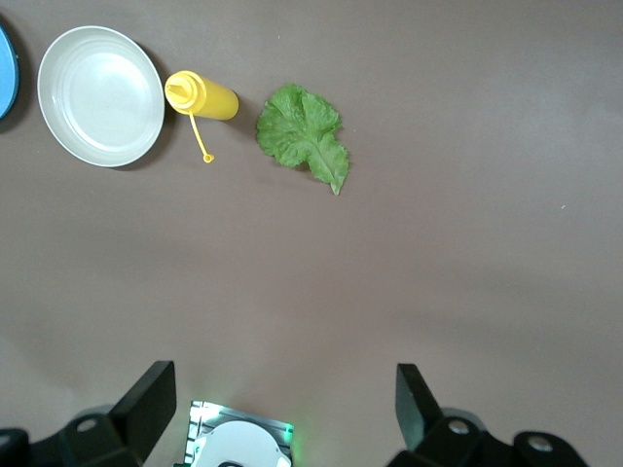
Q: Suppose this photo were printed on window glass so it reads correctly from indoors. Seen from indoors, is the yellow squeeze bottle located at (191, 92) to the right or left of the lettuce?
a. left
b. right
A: a
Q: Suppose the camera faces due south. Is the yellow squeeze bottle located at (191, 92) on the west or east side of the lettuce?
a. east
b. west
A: a
